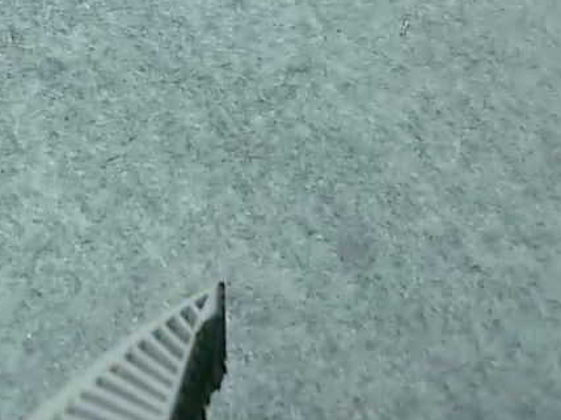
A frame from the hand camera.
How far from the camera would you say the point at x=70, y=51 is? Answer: Roughly 7.2 inches
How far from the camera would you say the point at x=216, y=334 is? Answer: Roughly 4.5 inches
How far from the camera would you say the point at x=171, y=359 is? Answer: Roughly 4.0 inches
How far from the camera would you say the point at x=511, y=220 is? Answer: Roughly 8.3 inches
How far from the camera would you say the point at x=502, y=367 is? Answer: Roughly 7.4 inches
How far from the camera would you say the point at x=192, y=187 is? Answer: Roughly 7.1 inches
